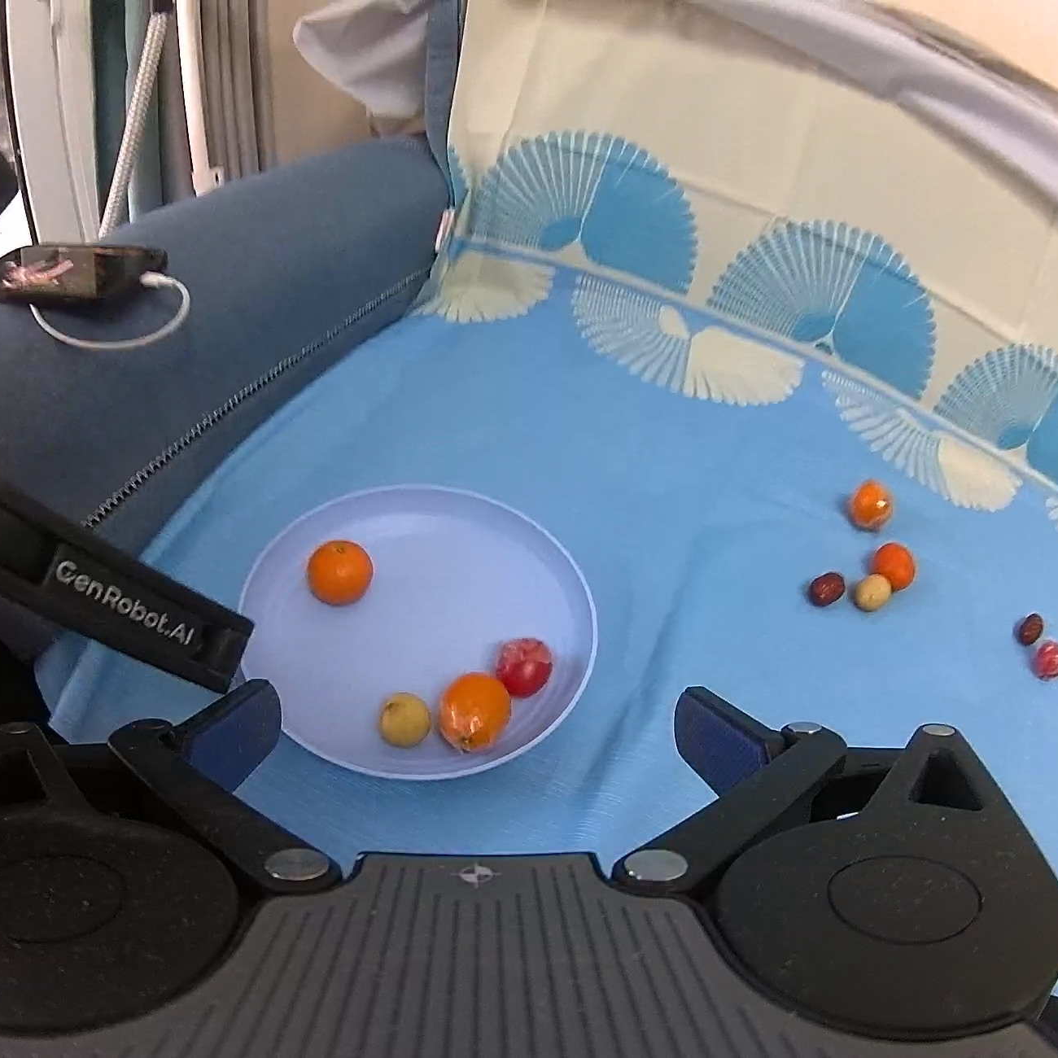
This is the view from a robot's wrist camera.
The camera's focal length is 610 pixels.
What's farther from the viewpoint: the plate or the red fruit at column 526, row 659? It's the plate.
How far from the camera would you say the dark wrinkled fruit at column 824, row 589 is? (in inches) Maybe 14.7 in.
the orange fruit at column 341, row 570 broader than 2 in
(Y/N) N
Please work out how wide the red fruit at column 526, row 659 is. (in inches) I'd put it at 1.1 in.
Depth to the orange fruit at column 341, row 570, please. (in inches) Somewhere near 13.3 in.
